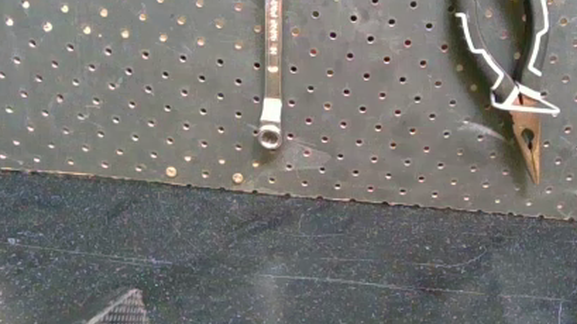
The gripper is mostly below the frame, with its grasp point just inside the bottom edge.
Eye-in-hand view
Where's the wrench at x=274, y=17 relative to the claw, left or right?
Left
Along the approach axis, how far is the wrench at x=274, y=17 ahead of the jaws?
Approximately 22.9 centimetres
